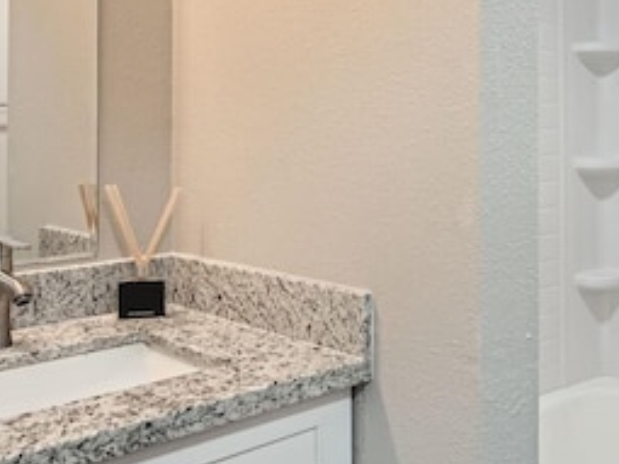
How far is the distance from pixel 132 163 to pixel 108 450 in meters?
0.76

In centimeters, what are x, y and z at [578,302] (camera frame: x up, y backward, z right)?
(-25, -283, 95)

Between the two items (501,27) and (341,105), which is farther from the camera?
(341,105)

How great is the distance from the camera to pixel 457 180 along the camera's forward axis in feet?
3.82

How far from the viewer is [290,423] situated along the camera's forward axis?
1273 millimetres

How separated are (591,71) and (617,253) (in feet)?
2.17

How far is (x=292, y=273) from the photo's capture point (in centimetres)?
146

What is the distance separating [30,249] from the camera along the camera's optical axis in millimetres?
1625

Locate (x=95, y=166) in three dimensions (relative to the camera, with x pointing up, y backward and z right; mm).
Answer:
(136, -1660, -419)

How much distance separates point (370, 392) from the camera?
4.41 feet

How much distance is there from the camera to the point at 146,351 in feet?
5.03

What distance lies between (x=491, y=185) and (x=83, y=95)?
2.89 ft

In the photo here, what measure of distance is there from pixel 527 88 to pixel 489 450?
0.53 meters

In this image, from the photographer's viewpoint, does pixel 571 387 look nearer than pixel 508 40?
No

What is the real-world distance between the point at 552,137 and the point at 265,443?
1.78 metres

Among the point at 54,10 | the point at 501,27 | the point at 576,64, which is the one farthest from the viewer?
the point at 576,64

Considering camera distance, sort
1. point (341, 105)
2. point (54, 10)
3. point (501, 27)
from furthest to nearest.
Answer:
1. point (54, 10)
2. point (341, 105)
3. point (501, 27)

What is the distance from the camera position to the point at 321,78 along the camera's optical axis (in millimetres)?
1363

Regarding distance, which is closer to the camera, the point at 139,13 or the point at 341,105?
the point at 341,105

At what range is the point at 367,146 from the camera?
1.29 m

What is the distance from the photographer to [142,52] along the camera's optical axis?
1691 millimetres

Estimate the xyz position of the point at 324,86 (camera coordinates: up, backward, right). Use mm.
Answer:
(248, -1361, 26)

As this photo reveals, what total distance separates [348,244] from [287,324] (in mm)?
205
